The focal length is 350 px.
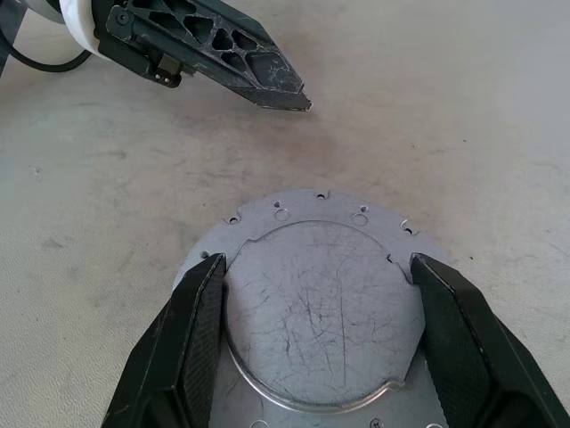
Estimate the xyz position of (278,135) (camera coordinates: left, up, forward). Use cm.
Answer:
(0.2, 3.5, 16.0)

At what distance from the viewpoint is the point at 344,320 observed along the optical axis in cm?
9.1

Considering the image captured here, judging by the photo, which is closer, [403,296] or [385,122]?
[403,296]

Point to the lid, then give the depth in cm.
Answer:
(316,312), 9.3 cm

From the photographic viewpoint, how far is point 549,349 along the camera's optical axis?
0.105 m

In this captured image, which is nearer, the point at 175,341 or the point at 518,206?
the point at 175,341

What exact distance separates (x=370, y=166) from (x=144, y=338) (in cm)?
11.3

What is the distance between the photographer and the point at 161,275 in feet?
0.403

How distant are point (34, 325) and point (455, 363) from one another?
0.407 ft

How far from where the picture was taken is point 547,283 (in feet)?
0.383

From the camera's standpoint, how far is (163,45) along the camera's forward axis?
0.425ft

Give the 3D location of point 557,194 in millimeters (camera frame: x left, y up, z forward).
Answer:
(-109, 7, 139)

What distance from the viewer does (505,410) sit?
0.062 meters

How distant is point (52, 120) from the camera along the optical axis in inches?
7.04

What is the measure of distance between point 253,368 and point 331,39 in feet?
0.629

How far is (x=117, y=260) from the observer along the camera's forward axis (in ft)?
0.417

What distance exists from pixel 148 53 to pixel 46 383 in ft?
0.402
